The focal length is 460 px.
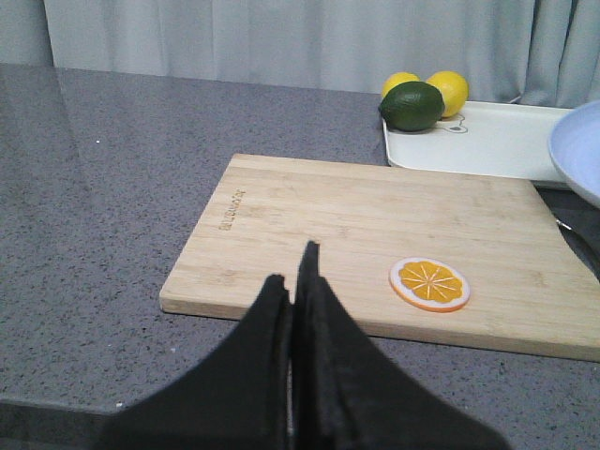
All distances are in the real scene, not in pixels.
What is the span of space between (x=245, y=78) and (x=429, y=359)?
2.082ft

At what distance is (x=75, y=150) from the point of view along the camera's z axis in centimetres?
55.8

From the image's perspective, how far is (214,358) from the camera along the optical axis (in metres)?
0.078

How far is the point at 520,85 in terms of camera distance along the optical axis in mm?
768

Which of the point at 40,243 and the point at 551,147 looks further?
the point at 551,147

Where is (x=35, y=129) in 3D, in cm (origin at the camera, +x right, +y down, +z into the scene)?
(-34.6, -9.7, 60.4)

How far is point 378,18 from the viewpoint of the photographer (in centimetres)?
75.1

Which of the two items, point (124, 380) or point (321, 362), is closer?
point (321, 362)

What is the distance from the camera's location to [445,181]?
496 mm

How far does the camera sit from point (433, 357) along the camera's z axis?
0.311 m

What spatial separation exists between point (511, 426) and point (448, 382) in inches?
1.62

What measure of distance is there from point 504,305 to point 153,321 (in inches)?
9.94

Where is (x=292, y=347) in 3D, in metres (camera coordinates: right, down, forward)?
(-0.002, 0.036, 0.117)

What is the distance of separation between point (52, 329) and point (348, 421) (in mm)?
314

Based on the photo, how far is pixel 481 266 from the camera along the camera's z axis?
14.65 inches

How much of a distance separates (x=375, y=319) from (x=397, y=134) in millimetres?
381

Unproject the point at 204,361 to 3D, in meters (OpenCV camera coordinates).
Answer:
(-0.016, 0.026, 0.077)

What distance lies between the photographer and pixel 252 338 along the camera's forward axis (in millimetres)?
86

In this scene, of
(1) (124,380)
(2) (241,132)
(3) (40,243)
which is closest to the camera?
(1) (124,380)

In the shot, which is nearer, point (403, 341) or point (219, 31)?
point (403, 341)

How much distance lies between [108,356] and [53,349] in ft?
0.121

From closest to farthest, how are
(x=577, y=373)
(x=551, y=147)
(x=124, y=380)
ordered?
(x=124, y=380) → (x=577, y=373) → (x=551, y=147)

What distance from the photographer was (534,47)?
2.432 feet
